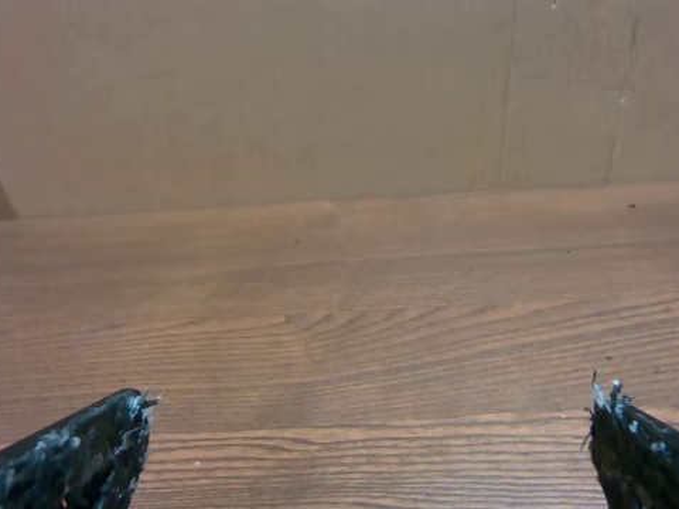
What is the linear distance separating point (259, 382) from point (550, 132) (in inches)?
18.53

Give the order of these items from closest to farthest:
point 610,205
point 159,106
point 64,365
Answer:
point 64,365 < point 610,205 < point 159,106

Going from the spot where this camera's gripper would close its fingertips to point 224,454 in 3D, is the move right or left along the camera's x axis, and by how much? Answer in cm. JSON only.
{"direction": "left", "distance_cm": 7.8}

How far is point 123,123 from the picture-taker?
60.0 centimetres

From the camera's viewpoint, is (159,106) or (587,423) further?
(159,106)

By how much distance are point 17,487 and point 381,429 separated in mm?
253

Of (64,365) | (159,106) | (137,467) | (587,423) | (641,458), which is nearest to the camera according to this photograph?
(641,458)

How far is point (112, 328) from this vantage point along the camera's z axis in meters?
0.422

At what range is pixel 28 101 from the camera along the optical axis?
0.595 metres

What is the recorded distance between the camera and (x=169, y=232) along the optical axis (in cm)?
58.6

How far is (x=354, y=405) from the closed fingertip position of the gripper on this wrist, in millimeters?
230

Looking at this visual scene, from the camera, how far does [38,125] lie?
1.994 ft

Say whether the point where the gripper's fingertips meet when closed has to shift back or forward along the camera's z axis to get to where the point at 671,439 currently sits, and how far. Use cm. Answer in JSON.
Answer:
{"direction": "back", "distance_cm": 2.6}

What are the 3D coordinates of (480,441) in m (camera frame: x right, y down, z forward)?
(0.087, 0.116, 0.276)

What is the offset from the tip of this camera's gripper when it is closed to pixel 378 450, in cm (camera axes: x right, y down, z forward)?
(1.7, 8.7, 18.6)

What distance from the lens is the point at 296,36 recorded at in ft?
1.756

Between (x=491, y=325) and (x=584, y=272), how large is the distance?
127 mm

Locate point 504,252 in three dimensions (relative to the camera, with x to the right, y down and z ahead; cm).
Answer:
(17.1, -0.2, 46.4)

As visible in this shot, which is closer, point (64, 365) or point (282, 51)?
point (64, 365)

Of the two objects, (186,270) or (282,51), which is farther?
(282,51)

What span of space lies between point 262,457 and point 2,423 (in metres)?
0.195

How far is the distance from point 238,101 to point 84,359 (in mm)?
342

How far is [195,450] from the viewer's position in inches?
11.75

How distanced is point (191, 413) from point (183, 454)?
3.3 cm

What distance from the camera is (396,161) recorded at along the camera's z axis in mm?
601

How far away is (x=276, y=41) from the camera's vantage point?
540 mm

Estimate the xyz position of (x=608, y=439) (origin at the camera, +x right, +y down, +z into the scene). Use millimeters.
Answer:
(52, 36, 85)
